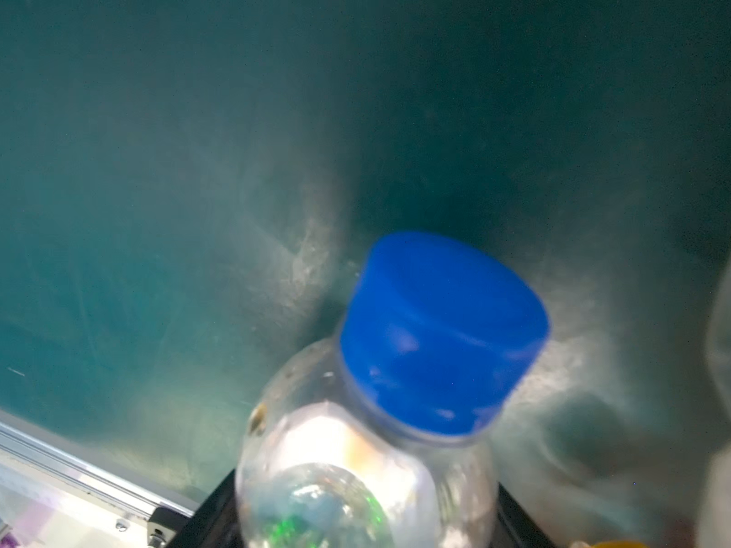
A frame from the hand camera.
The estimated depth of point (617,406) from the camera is 89 millimetres.
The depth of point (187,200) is 86 millimetres.
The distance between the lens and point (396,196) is 75 millimetres.
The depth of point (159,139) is 79 millimetres.
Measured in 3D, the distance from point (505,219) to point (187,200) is 84 millimetres.
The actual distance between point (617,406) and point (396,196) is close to 86 millimetres.
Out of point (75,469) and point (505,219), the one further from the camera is point (75,469).
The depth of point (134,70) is 73 millimetres.
